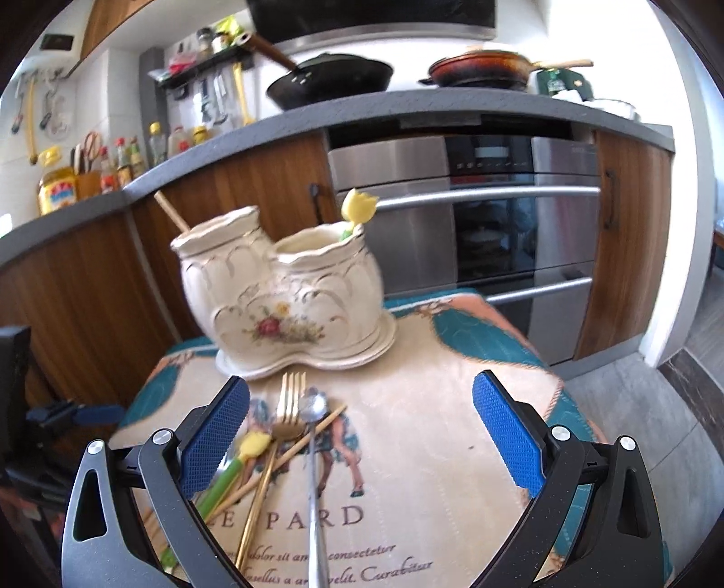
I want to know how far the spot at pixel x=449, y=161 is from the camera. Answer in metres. 0.432
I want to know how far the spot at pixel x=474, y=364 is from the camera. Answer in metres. 0.219
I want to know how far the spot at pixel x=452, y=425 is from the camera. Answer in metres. 0.173
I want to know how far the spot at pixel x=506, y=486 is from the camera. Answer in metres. 0.119
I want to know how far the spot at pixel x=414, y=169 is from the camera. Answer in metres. 0.441
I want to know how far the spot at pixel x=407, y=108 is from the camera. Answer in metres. 0.367
